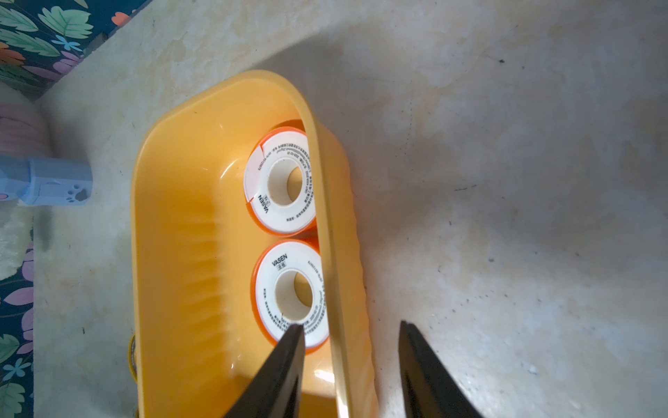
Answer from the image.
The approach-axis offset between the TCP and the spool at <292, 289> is 0.066 m.
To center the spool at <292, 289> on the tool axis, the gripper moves 0.038 m to the left and 0.043 m down.
